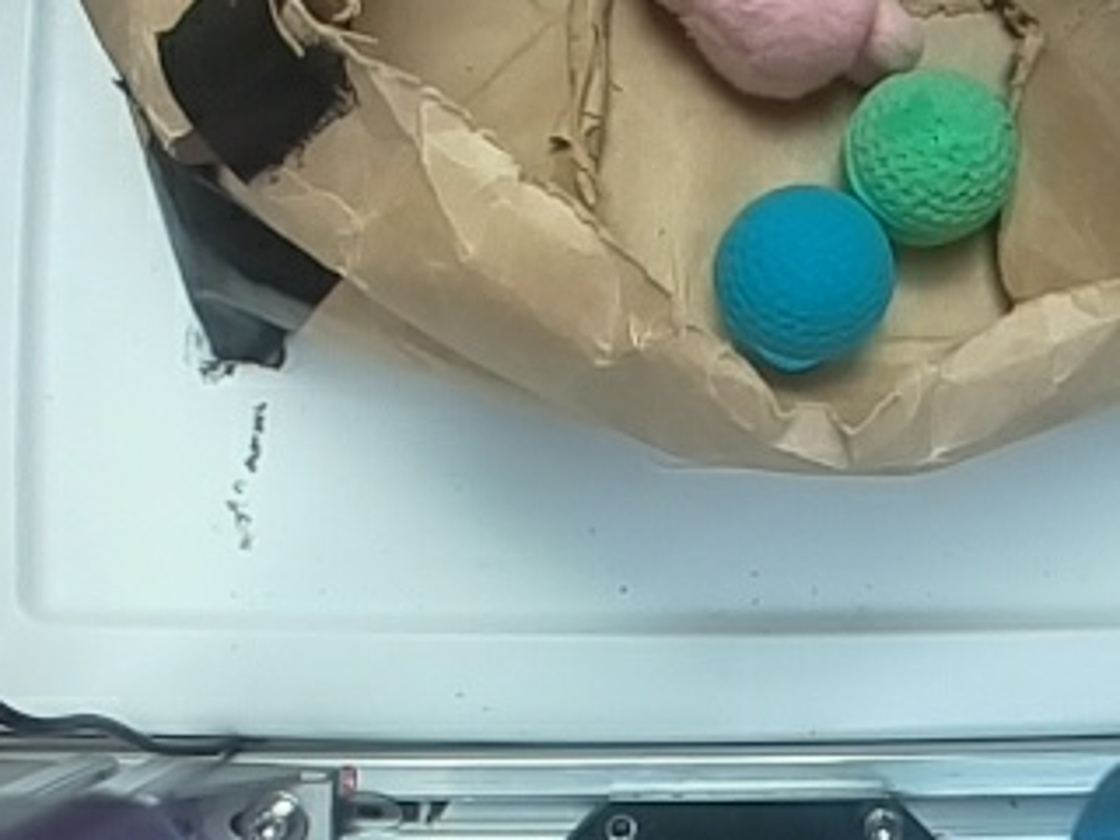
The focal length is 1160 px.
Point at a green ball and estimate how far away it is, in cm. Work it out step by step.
Position in the image: (932, 162)
Endpoints: (929, 68), (929, 250)
Span in pixels = 250 - 68 = 182 px
Actual span ≈ 4.1 cm
Distance = focal length * actual span / span in pixels = 1160 * 4.1 / 182 = 26.1 cm
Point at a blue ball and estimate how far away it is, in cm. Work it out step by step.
Position in the image: (799, 281)
Endpoints: (805, 187), (805, 372)
Span in pixels = 372 - 187 = 185 px
Actual span ≈ 4.2 cm
Distance = focal length * actual span / span in pixels = 1160 * 4.2 / 185 = 26.3 cm
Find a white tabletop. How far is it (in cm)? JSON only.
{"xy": [687, 523], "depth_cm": 28.2}
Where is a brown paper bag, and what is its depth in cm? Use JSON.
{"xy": [586, 323], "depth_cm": 16.8}
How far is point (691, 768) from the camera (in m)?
0.279
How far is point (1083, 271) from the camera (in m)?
0.278
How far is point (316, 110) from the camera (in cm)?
17.0
